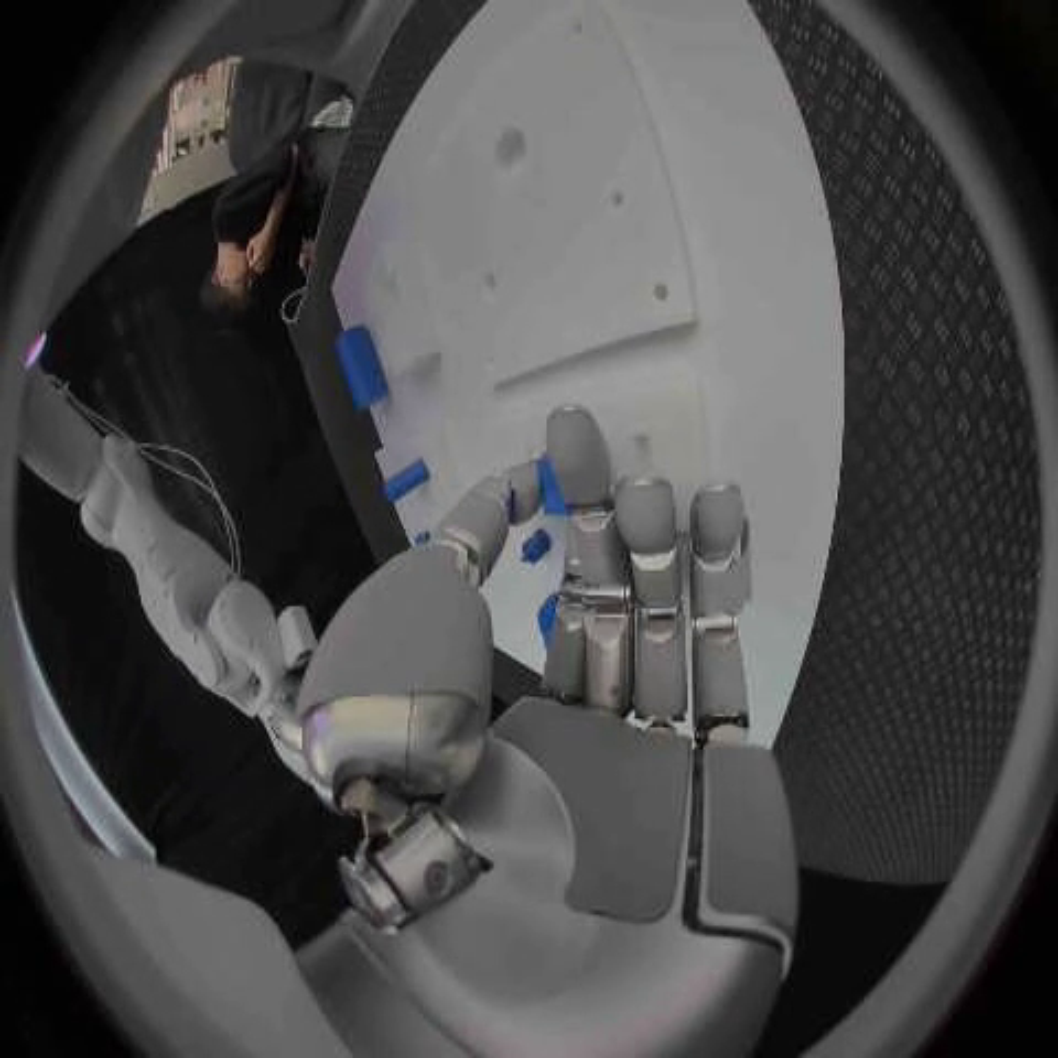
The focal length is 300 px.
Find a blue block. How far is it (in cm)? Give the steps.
Pixel: (358, 353)
Endpoints: (348, 328), (373, 402)
Size in the image = √((373 − 348)² + (402 − 328)²) = 78 px
True size ≈ 6.0 cm
Distance from the camera = focal length × true size ÷ size in the image = 300 × 6.0 ÷ 78 = 23.1 cm
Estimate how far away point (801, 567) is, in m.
0.094
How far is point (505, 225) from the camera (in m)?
0.107
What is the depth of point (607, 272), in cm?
9.2
